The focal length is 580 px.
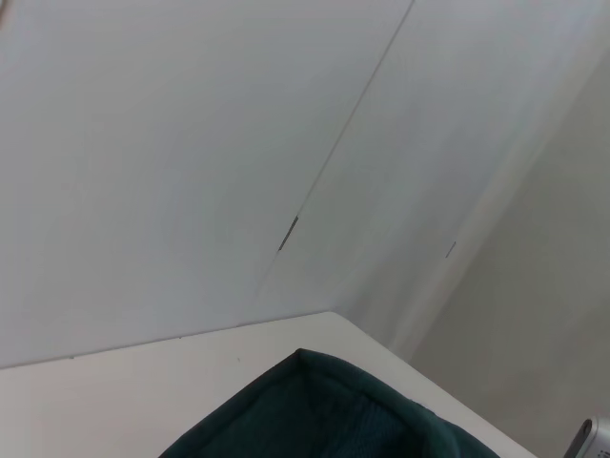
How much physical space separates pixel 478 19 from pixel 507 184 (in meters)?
0.762

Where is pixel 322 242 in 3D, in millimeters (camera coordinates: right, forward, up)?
(29, 708, -13)

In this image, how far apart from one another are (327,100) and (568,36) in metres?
0.775

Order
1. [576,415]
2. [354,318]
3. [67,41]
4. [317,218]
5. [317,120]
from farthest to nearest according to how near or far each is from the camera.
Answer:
1. [576,415]
2. [354,318]
3. [317,218]
4. [317,120]
5. [67,41]

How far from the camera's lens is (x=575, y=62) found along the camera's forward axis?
50.07 inches

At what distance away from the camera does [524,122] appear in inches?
46.85

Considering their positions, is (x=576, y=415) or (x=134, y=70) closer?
(x=134, y=70)

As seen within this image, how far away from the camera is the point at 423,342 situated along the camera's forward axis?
66.07 inches

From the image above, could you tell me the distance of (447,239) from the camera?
121.4 centimetres

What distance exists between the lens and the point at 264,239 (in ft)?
1.925

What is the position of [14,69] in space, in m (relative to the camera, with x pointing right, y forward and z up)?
(-0.142, 0.293, 0.081)

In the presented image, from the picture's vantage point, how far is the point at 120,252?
0.427m

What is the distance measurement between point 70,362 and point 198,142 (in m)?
0.193

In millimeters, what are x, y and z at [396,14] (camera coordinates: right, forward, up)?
(93, 554, 206)

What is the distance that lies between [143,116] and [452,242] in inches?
39.25

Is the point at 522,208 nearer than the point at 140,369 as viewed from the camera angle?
No

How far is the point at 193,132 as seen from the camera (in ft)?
1.375

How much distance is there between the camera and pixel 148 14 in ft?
1.103

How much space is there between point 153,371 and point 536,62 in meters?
0.851

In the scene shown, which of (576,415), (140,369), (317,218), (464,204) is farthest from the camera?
(576,415)

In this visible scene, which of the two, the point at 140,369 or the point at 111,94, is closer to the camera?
the point at 111,94

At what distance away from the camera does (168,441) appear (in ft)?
1.369

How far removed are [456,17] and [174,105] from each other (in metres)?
0.405
